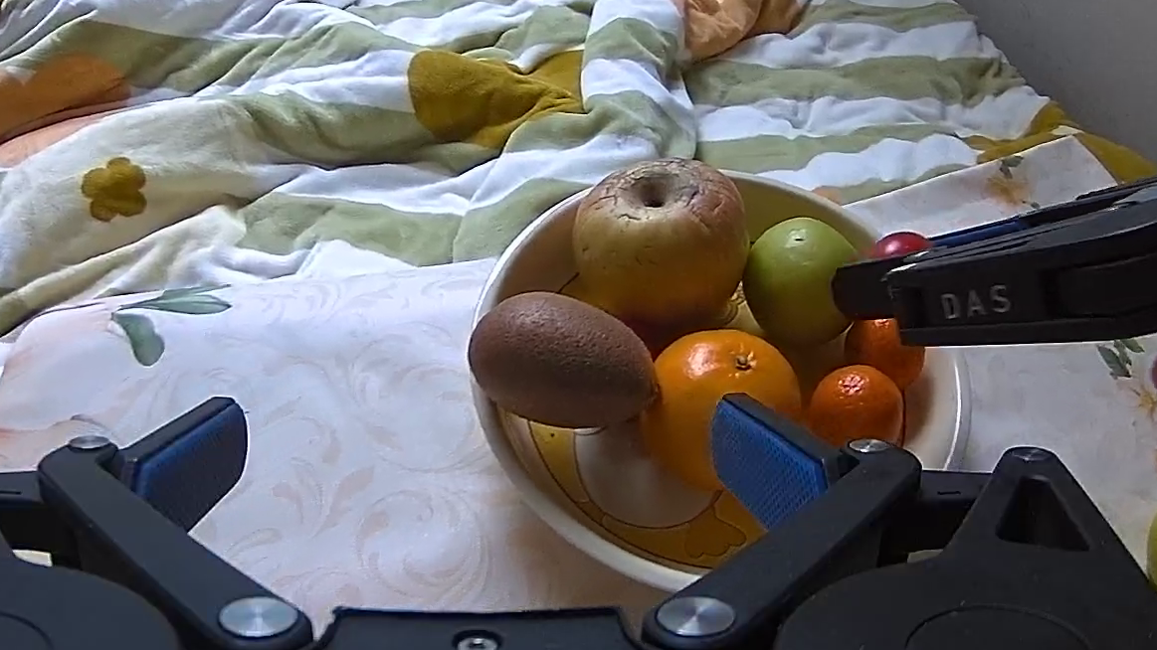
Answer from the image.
would the kiwi be more than 18mm across
Return JSON. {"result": true}
What's the distance to the cream oval bowl from the camera position? [mm] No need to be exact. Return JSON. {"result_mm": 252}
Tell me how long the kiwi is, end to end. [mm] No need to be exact. Return JSON. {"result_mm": 62}
